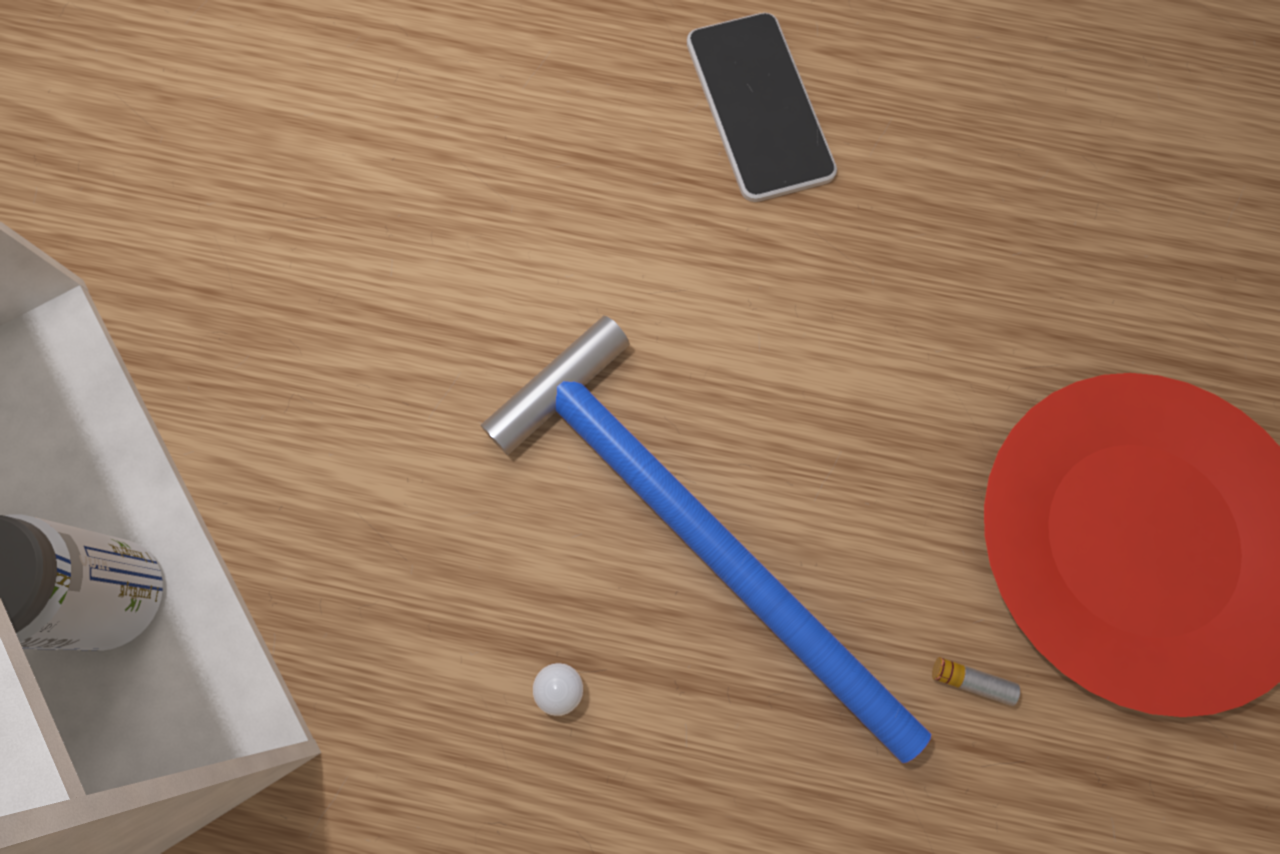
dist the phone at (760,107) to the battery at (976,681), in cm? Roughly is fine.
roughly 42cm
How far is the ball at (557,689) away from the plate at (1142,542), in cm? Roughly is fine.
roughly 39cm
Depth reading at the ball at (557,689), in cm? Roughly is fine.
roughly 51cm
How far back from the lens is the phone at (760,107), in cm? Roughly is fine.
roughly 64cm
